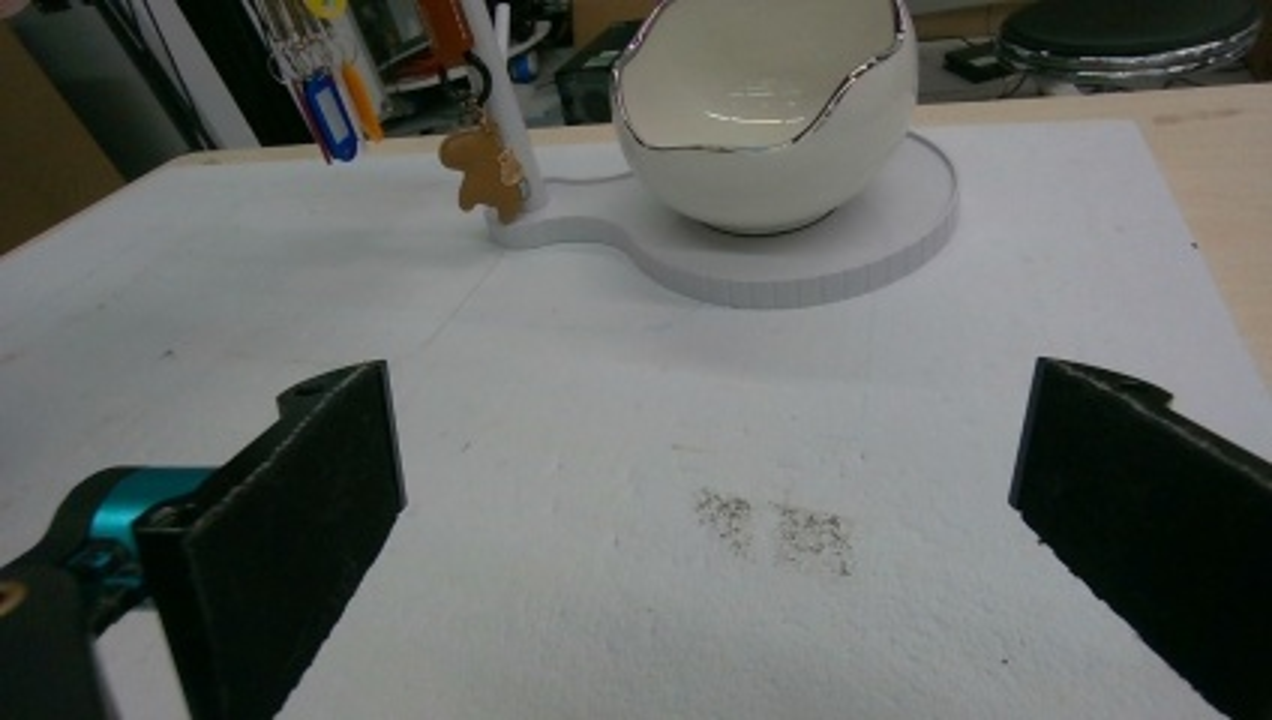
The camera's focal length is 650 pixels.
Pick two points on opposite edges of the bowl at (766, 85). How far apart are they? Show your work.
Physical size ≈ 12.3 cm
Opposite edges: (613, 117), (907, 117)
Size in the image = 907 − 613 = 294 px
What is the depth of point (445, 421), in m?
0.275
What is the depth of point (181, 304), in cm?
40.6
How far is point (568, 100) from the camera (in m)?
1.661
